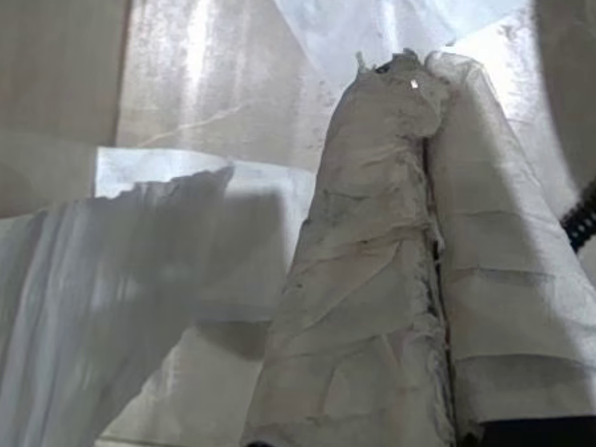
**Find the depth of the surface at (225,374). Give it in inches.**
The surface at (225,374) sits about 24 inches away.

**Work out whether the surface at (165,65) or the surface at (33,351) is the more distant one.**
The surface at (165,65), I'd say.

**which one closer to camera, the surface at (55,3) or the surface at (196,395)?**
The surface at (55,3), by the look of it.

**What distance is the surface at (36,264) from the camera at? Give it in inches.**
Close to 8 inches.

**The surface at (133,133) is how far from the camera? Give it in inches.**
That's 24 inches.

